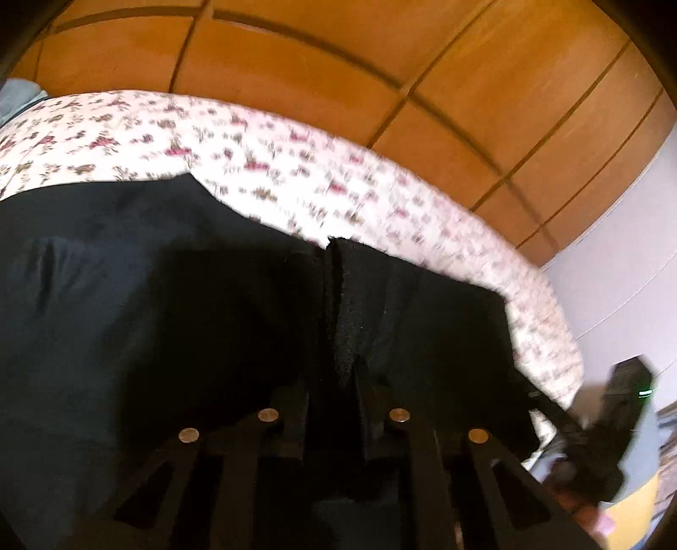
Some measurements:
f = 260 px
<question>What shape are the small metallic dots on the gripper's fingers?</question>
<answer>Round.</answer>
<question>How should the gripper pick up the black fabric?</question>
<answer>Pinch a raised fold and lift gently.</answer>
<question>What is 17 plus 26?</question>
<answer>43.</answer>
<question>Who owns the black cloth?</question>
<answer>The photo can't tell me that.</answer>
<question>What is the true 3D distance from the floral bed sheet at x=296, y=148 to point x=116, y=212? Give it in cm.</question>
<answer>Approximately 25.1 centimetres</answer>
